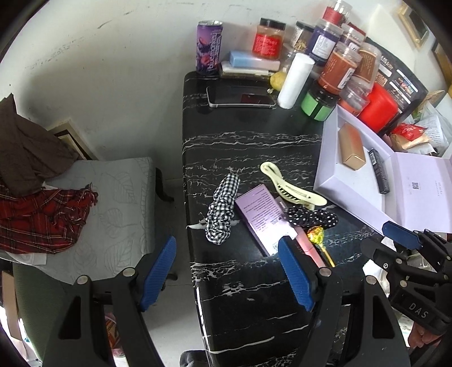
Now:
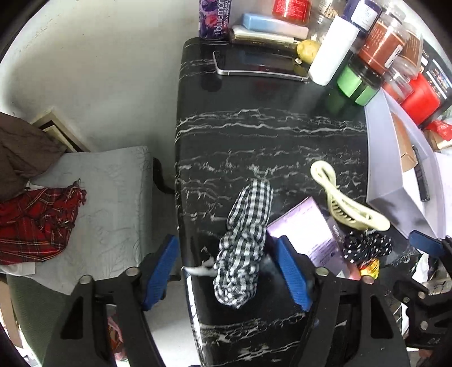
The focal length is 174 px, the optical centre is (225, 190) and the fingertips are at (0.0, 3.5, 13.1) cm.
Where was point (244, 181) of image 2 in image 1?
[224, 175]
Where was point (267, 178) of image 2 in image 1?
[238, 174]
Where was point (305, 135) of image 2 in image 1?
[266, 147]
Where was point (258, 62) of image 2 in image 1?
[240, 93]
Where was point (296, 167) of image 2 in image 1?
[257, 167]
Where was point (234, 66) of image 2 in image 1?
[221, 99]
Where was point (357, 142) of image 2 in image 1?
[310, 150]
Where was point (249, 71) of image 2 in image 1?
[232, 104]
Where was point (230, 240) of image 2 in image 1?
[214, 204]
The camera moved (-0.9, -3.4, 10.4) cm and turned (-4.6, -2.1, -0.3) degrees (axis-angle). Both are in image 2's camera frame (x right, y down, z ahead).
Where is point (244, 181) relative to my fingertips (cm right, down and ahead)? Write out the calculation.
Match in image 1: (224, 175)
Lens distortion: small
With the camera's turn undone = (224, 175) rotated by (4.6, 2.1, 0.3) degrees = (231, 161)
Disparity in y = 161 - 181 = -20 px
Pixels from centre = 161 - 190 = -29 px
Depth = (focal length × move down - pixels from centre × move ahead) / disparity = (174 × (-3.4) - (-29) × 10.4) / (-20) = (-591.6 - (-301.6)) / (-20) = -290 / (-20) = 14.5 cm
Right of the camera = (x - centre x) × depth / focal length = (244 - 225) × 14.5 / 174 = 1.6 cm
Down from the camera = (y - centre y) × depth / focal length = (181 - 190) × 14.5 / 174 = -0.8 cm
From the fingertips = (right, down, depth) - fingertips = (1.6, -0.8, 14.5) - (0.0, 3.5, 13.1) = (1.6, -4.3, 1.4) cm
Between the fingers? no
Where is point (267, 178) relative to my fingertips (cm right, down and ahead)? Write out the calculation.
Match in image 1: (238, 174)
Lens distortion: too large to triangulate
Depth ≈ 15.4 cm
Right of the camera ≈ 3.9 cm
Down from the camera ≈ -1.1 cm
From the fingertips = (right, down, depth) - fingertips = (3.9, -1.1, 15.4) - (0.0, 3.5, 13.1) = (3.9, -4.6, 2.3) cm
Between the fingers? no
